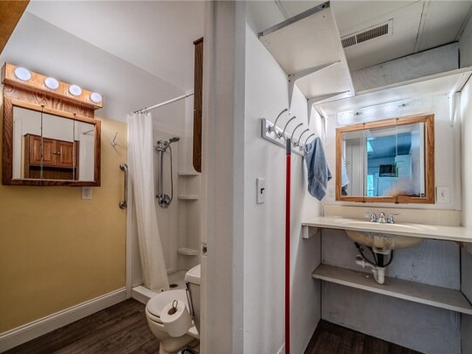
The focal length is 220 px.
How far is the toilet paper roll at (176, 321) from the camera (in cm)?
127.9
